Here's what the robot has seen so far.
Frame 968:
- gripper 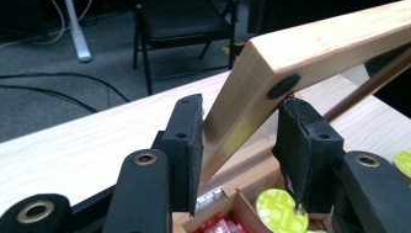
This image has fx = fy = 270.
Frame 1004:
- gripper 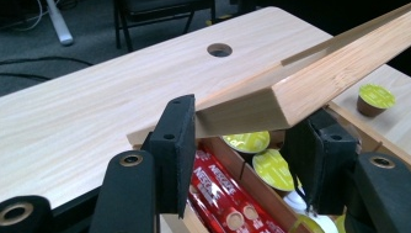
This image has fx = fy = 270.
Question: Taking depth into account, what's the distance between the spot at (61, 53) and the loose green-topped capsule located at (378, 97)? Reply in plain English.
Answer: Around 1.603 meters.

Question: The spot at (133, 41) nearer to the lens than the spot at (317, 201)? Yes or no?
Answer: no

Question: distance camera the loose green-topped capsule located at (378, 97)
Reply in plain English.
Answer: I'd say 0.385 meters.

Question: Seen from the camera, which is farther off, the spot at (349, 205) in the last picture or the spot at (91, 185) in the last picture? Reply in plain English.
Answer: I think the spot at (91, 185) in the last picture.

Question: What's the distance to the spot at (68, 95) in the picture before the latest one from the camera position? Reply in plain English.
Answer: I'd say 1.392 meters.

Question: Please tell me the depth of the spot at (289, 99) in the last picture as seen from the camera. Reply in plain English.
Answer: The spot at (289, 99) in the last picture sits about 0.072 meters away.

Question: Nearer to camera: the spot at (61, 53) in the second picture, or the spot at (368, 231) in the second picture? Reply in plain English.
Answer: The closer one is the spot at (368, 231) in the second picture.

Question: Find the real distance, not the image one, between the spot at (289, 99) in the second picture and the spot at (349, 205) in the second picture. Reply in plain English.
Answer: Just about 0.032 meters.

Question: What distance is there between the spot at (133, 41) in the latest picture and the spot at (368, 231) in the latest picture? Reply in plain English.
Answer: Somewhere around 1.720 meters.

